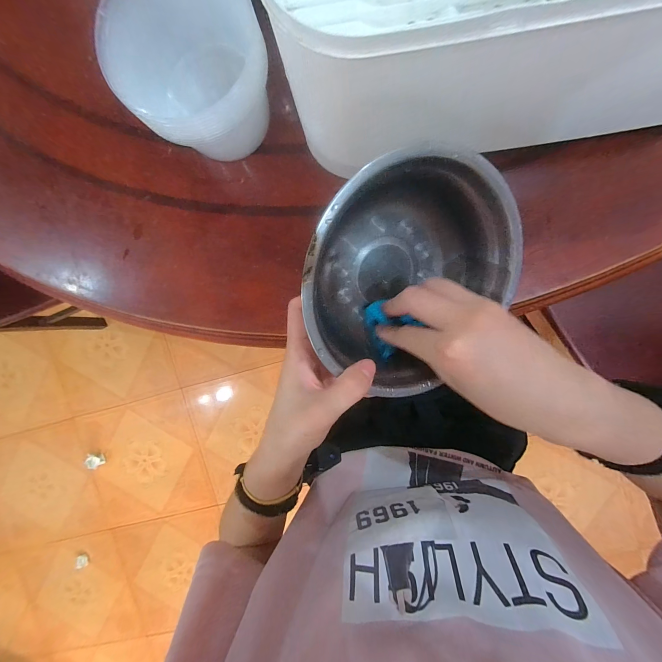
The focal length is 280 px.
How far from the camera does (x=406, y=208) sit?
0.218 metres

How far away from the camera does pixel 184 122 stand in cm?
23.8

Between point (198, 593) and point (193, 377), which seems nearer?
point (198, 593)

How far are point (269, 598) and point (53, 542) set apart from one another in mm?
1776

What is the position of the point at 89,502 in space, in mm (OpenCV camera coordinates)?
(-1020, 722, 1198)

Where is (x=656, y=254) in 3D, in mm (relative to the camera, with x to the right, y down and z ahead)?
(300, -71, 261)

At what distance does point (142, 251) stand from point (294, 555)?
0.339m

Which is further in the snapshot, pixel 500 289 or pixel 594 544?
pixel 594 544

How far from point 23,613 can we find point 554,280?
2.180 metres

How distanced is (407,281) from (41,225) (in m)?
0.388

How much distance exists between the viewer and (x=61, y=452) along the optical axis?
3.755 feet

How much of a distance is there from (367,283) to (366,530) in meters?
0.215

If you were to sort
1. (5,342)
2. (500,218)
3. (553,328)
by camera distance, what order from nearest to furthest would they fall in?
(500,218) < (553,328) < (5,342)

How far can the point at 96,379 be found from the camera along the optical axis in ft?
3.885

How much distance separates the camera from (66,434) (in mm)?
1162

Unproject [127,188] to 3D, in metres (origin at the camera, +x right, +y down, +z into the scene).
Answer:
(-0.214, -0.150, 0.299)

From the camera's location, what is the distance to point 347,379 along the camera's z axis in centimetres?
18.8

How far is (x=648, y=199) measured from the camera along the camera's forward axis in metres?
0.261

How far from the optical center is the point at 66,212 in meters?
0.304

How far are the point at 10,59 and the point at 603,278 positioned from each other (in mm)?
632

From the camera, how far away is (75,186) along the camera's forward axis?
0.305 m

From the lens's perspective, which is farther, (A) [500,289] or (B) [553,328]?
(B) [553,328]

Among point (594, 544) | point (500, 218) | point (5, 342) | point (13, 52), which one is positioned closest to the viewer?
point (500, 218)
